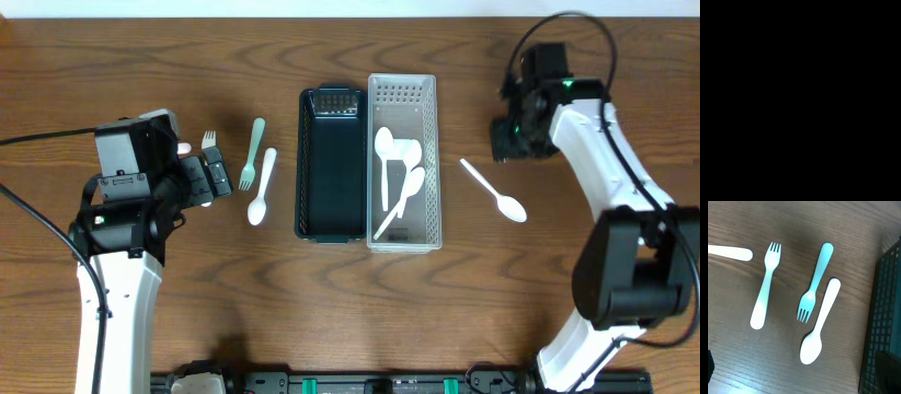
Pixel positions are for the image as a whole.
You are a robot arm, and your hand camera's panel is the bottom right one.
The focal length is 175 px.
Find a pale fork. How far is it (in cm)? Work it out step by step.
Location: (765, 287)
Edge pixels: (756, 329), (775, 243)
Span in the image = √((775 - 756)² + (329 - 243)²) = 88 px
True span ≈ 15.9 cm
Depth = focal length × true span / span in the image = 175 × 15.9 / 88 = 31.6 cm
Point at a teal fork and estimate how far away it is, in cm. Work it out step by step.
Location: (814, 281)
Edge pixels: (801, 321), (827, 243)
Span in the image = √((827 - 801)² + (321 - 243)²) = 82 px
True span ≈ 15.7 cm
Depth = focal length × true span / span in the image = 175 × 15.7 / 82 = 33.5 cm
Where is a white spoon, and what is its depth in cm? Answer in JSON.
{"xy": [820, 321], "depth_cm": 30.7}
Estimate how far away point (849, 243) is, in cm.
34.6
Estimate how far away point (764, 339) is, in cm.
29.0
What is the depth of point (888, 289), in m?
0.28
